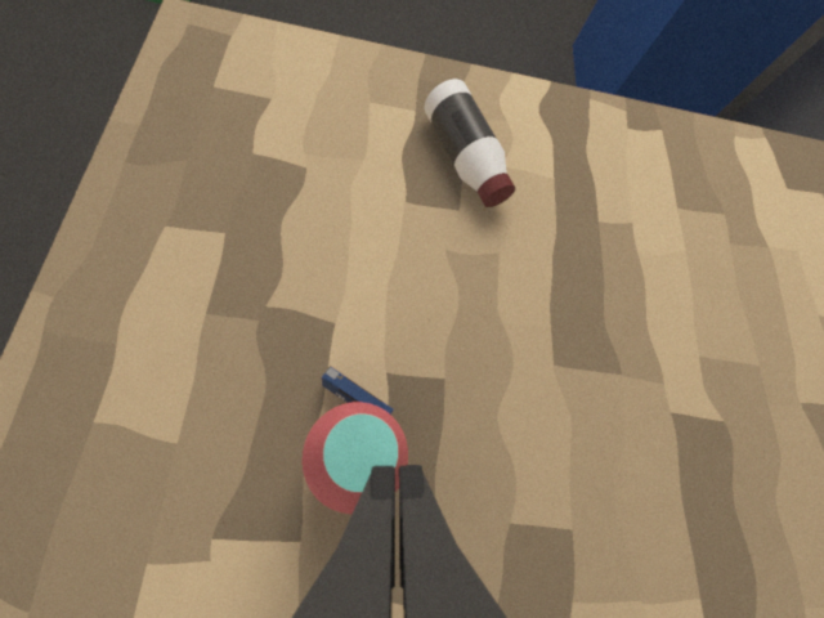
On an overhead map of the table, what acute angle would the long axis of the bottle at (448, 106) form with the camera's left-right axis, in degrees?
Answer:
66
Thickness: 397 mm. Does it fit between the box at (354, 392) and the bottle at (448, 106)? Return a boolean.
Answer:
false
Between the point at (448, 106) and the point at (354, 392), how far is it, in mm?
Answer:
259
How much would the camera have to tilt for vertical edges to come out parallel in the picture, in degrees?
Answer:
67
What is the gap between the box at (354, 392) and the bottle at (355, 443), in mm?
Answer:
5
